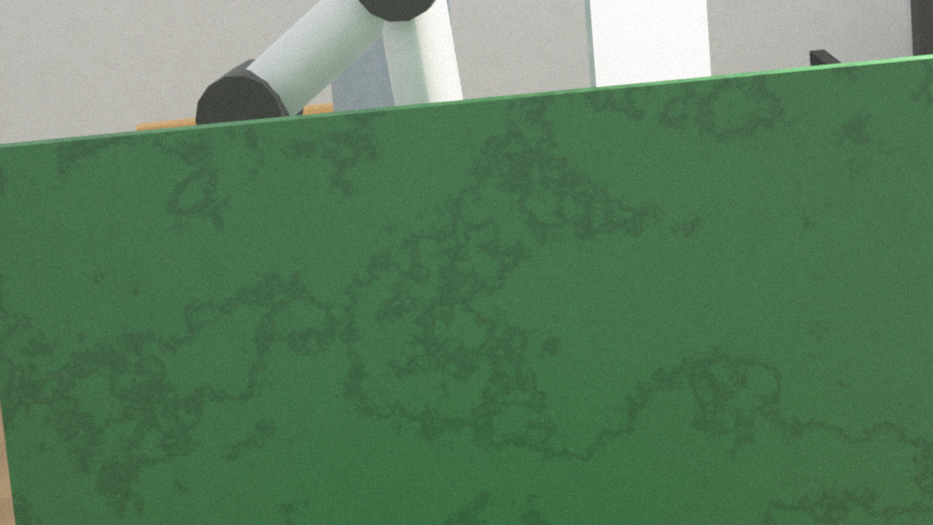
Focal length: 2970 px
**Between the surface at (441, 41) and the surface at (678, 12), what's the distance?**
0.30 metres.

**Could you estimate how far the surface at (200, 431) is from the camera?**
2.90 metres.

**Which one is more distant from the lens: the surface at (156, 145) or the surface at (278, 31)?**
The surface at (278, 31).

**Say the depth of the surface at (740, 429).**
2.94 metres.

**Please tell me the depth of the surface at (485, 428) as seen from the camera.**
2.92 metres.

